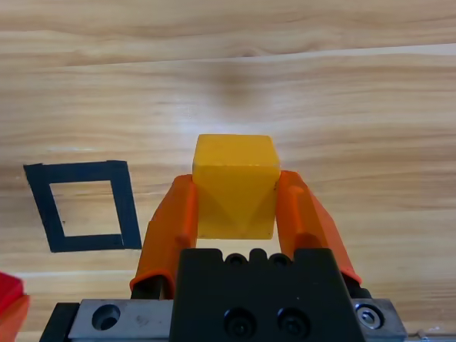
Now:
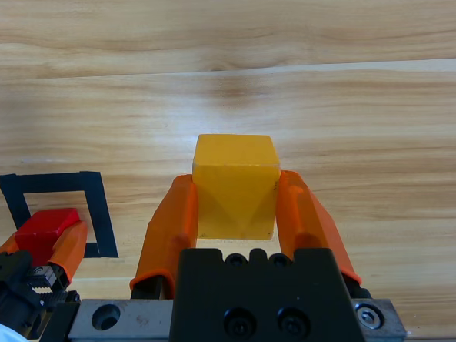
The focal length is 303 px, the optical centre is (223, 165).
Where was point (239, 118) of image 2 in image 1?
[268, 105]
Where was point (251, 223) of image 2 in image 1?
moved
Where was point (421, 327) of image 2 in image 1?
[449, 322]
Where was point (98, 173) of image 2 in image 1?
[125, 162]
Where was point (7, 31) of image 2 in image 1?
[39, 19]
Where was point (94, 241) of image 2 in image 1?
[119, 232]
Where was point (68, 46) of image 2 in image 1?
[99, 33]
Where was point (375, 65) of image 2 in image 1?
[407, 49]
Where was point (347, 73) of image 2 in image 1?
[378, 58]
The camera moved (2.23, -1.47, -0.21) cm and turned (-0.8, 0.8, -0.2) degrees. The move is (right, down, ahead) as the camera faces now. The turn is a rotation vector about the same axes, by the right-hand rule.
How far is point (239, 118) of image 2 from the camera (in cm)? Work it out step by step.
Same point in image 1: (268, 105)
Lens distortion: small
Without the rotation = (268, 105) rotated by (0.8, -0.8, 0.2) degrees = (264, 101)
Shift in x = 264 - 239 = 25 px
Pixels from centre = 264 - 223 = 41 px
Depth = (focal length × move right - pixels from centre × move ahead) / shift = (303 × 2.23 - 41 × (-0.21)) / 25 = (675.69 - (-8.61)) / 25 = 684.3 / 25 = 27.4 cm
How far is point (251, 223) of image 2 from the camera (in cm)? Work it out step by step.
Same point in image 1: it moved, so can't triangulate
Depth by eye ≈ 14.5 cm
